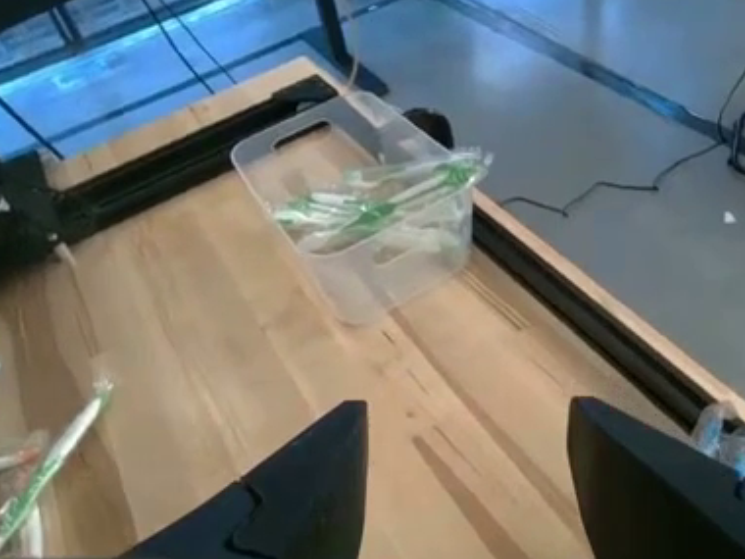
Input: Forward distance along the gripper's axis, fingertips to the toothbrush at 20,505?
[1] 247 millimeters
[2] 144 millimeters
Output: [1] 247 millimeters
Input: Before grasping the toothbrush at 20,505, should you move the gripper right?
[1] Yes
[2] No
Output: [2] No
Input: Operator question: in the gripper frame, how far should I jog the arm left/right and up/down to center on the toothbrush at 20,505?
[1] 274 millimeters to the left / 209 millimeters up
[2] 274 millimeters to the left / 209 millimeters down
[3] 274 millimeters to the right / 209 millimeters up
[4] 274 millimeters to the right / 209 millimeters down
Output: [2] 274 millimeters to the left / 209 millimeters down
